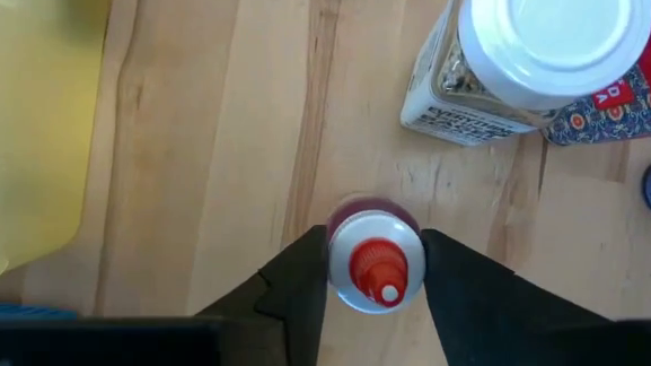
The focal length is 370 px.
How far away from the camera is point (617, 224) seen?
0.187 meters

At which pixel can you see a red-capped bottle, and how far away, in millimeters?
[371, 268], 90 millimeters

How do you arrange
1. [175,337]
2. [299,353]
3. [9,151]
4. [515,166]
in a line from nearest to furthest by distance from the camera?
[175,337], [299,353], [9,151], [515,166]

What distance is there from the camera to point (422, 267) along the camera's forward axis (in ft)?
0.321

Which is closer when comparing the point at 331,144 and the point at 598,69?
the point at 598,69

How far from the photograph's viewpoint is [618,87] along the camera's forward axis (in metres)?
0.132

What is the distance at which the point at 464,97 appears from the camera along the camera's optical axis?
0.363 ft

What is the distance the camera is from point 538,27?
0.084m

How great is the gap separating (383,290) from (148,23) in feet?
0.632

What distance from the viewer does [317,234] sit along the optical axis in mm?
100

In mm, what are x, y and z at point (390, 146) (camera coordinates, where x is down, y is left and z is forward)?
(-19, -35, 193)

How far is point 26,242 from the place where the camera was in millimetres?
163

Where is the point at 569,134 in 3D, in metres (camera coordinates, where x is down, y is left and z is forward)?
(-0.024, -0.121, 0.174)

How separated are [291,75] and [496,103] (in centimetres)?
11.9

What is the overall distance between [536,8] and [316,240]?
78 mm

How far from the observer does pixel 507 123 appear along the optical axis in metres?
0.120

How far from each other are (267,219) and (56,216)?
10.1 cm

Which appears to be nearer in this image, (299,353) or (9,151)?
(299,353)
